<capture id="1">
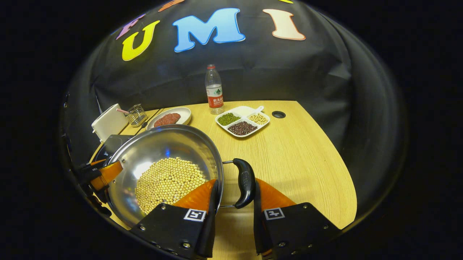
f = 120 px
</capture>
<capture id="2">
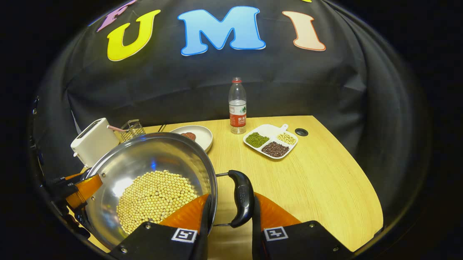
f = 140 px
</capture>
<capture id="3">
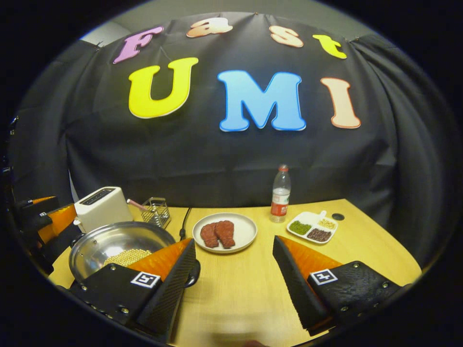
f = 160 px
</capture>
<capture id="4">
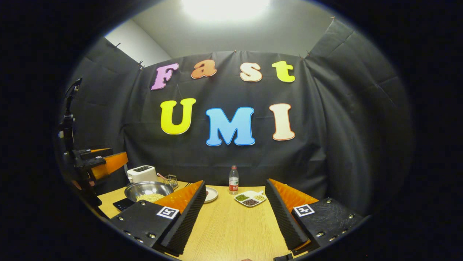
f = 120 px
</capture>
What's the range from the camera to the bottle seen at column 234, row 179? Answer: Around 0.657 m.
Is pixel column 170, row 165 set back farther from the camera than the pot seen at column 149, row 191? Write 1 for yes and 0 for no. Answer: 1
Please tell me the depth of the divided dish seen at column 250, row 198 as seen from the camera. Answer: I'd say 0.568 m.
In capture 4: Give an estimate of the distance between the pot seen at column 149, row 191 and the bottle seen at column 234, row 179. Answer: Roughly 0.523 m in a straight line.
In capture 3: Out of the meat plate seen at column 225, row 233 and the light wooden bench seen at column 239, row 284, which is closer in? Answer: Should be the light wooden bench.
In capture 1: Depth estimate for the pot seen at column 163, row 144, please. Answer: Somewhere near 0.237 m.
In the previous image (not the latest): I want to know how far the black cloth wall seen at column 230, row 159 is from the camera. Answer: Close to 0.605 m.
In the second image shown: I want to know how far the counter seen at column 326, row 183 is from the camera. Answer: It's 0.261 m away.
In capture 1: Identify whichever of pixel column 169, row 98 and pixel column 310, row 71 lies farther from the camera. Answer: I think pixel column 169, row 98.
